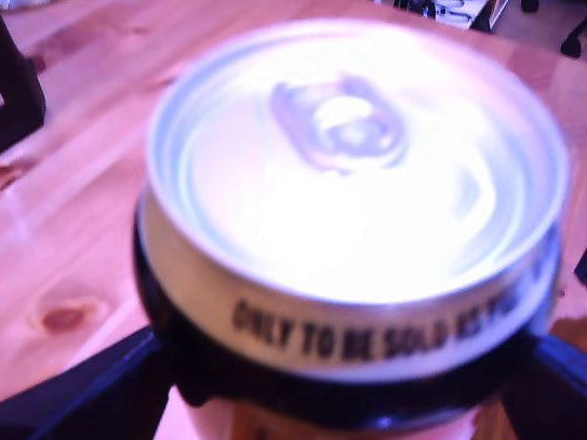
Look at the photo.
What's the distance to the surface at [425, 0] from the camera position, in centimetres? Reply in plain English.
In camera coordinates, the surface at [425, 0] has a depth of 128.0 cm.

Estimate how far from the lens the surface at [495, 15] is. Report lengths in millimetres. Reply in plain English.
Seen from the camera, the surface at [495, 15] lies at a depth of 1730 mm.

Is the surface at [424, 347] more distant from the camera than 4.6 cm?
yes

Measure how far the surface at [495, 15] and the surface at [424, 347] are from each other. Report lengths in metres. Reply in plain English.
The distance separating the surface at [495, 15] and the surface at [424, 347] is roughly 1.946 m.

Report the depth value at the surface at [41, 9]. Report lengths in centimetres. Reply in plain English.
The surface at [41, 9] sits 54.2 cm from the camera.

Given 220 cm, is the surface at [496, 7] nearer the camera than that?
yes

